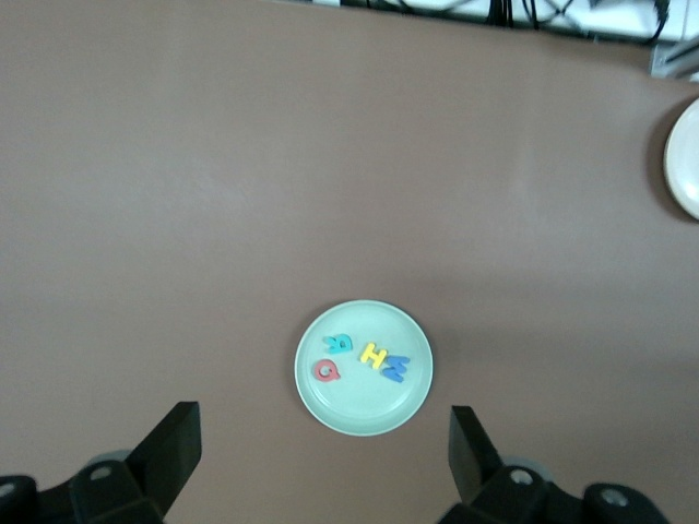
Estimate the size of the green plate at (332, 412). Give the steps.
Actual span ≈ 20.0 cm
Edges: (294, 368), (433, 368)
Apparent span = 433 − 294 = 139 px
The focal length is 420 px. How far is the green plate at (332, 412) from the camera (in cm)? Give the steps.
Depth = focal length × actual span / apparent span = 420 × 20.0 / 139 = 60.4 cm
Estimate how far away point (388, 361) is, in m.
0.63
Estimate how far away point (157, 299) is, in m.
0.61
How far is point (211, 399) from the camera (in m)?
0.62
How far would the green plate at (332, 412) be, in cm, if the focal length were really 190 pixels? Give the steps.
Depth = focal length × actual span / apparent span = 190 × 20.0 / 139 = 27.3 cm
